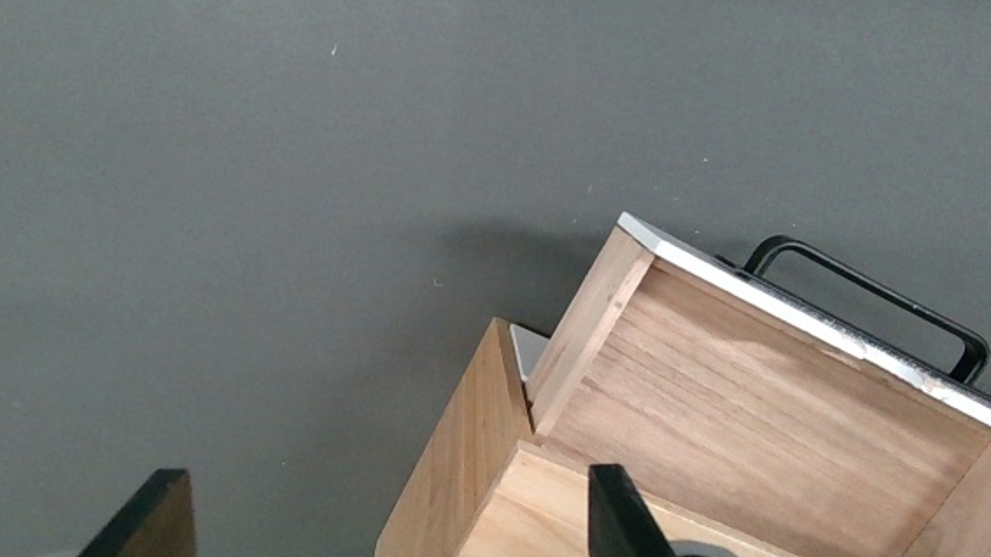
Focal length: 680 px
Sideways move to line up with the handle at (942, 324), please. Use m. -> 0.324 metres right.
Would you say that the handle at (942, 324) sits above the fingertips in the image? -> Yes.
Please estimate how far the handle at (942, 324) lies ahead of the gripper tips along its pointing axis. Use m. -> 0.253 metres.
